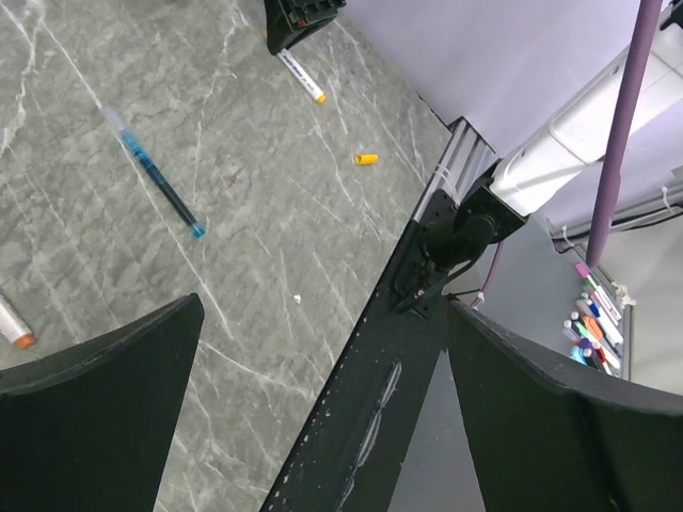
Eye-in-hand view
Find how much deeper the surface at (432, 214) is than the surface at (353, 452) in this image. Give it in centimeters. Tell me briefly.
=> by 17.7 cm
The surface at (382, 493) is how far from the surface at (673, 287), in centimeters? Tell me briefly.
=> roughly 83.7 cm
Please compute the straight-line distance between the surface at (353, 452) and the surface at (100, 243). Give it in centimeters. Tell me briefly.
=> I get 30.2 cm.
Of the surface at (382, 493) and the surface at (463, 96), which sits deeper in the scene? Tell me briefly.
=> Farther: the surface at (463, 96)
